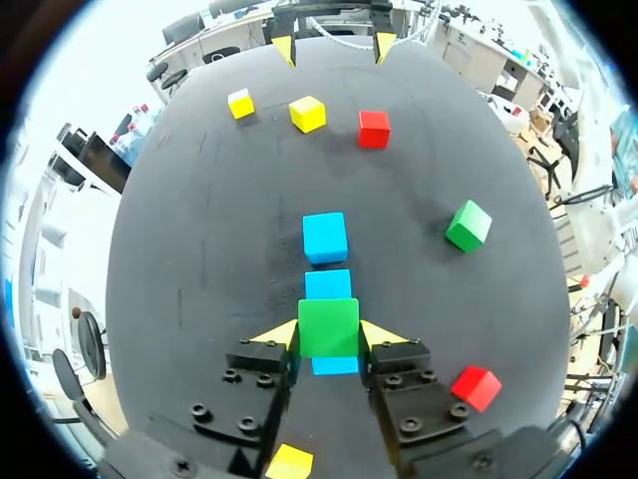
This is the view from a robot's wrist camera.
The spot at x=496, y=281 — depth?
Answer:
159mm
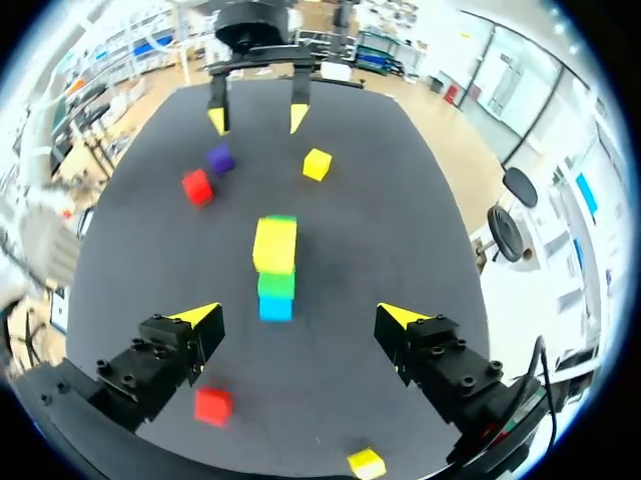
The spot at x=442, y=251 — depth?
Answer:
281mm
